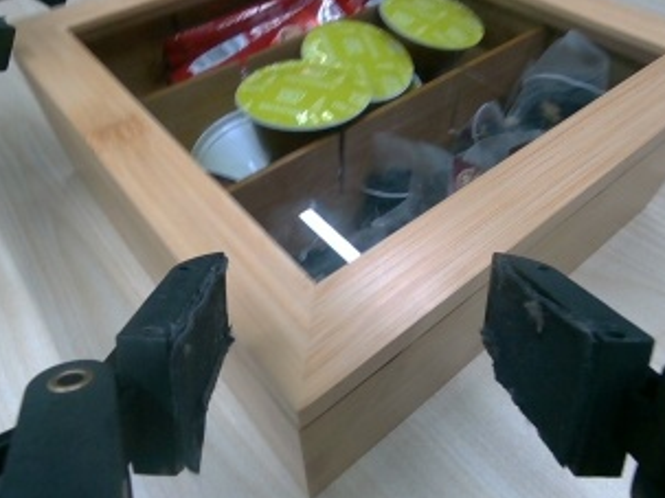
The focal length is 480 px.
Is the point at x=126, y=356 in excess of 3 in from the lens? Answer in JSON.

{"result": false}

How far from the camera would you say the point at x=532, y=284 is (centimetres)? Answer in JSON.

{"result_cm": 8.3}

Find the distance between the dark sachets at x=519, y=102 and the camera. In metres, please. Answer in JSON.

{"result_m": 0.213}

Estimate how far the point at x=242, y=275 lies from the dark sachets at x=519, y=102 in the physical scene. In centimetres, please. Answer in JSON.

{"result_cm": 15.6}

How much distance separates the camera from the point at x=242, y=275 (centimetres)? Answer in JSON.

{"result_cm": 12.3}

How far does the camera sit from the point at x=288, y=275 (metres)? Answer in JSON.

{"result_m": 0.123}

